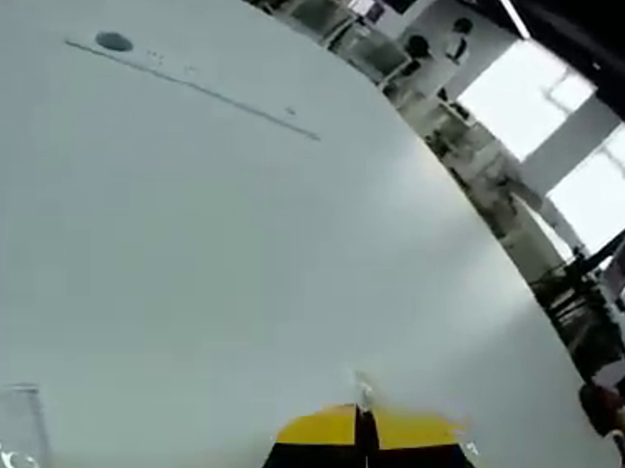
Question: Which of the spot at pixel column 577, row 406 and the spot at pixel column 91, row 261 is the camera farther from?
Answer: The spot at pixel column 577, row 406

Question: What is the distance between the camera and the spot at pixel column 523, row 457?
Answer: 8 inches

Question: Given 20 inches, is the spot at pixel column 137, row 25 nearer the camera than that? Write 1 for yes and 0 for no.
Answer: 1

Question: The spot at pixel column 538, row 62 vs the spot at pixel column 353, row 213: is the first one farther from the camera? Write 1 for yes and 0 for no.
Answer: 1

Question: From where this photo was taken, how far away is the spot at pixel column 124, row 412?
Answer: 4 inches

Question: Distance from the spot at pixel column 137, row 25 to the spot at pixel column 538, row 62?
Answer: 227 inches

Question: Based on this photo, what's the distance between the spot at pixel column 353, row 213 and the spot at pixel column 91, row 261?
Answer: 9 inches

